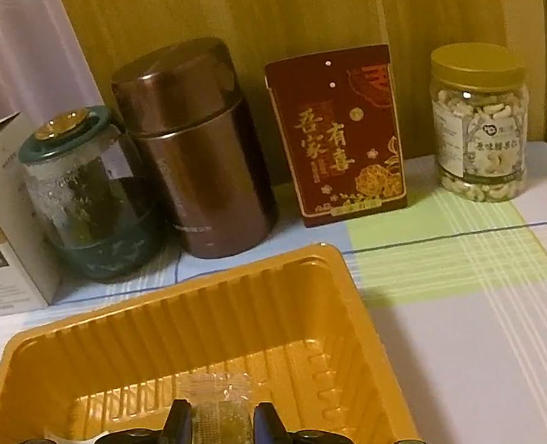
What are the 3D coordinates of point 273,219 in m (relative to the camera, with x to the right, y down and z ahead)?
(0.000, -0.002, 0.473)

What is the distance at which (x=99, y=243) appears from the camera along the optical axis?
16.83 inches

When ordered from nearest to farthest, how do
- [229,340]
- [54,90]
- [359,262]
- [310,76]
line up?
1. [229,340]
2. [310,76]
3. [359,262]
4. [54,90]

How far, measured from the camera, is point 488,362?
0.294 metres

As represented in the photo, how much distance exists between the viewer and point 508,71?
14.55 inches

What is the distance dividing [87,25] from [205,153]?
19.5 centimetres

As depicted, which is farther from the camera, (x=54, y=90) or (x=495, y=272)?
(x=54, y=90)

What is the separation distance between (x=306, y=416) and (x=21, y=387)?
0.219 metres

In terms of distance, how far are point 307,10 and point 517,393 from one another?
15.20 inches

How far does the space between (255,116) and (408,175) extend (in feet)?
0.591

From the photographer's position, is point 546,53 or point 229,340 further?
point 546,53

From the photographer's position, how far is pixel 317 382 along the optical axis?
1.033ft

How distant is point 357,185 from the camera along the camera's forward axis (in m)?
0.438

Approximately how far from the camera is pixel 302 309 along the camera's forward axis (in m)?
0.337

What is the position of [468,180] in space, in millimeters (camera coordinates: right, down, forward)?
(196, -48, 438)

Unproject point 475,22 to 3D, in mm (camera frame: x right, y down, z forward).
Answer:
(222, -226, 441)

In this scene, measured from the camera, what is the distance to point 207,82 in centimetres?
37.9

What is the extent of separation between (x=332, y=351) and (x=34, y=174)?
1.011 ft

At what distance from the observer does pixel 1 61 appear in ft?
3.950

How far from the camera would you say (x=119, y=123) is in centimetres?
42.8

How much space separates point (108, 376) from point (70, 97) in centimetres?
121.9

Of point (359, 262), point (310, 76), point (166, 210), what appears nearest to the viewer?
point (310, 76)

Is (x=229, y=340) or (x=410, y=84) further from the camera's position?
(x=410, y=84)
